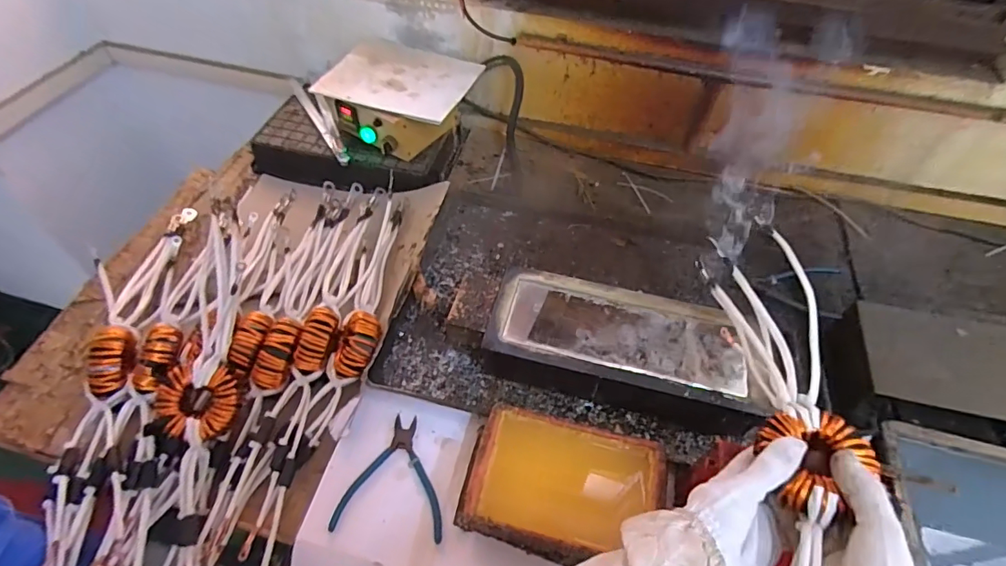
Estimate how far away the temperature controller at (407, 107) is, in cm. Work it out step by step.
Edges: (331, 67), (454, 129)
Physical span across the view ~ 25.4 cm
Span in pixels = sqrt((454 - 331)**2 + (129 - 67)**2) = 138 px
Focal length ~ 480 px
Distance = focal length * physical span / span in pixels = 480 * 25.4 / 138 = 88.3 cm
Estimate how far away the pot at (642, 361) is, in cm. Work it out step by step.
Edges: (483, 335), (768, 408)
Physical span across the view ~ 38.9 cm
Span in pixels = sqrt((768 - 483)**2 + (408 - 335)**2) = 294 px
Distance = focal length * physical span / span in pixels = 480 * 38.9 / 294 = 63.5 cm
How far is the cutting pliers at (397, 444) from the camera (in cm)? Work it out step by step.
Edges: (414, 416), (328, 531)
Physical span across the view ~ 17.2 cm
Span in pixels = sqrt((414 - 328)**2 + (531 - 416)**2) = 144 px
Distance = focal length * physical span / span in pixels = 480 * 17.2 / 144 = 57.3 cm
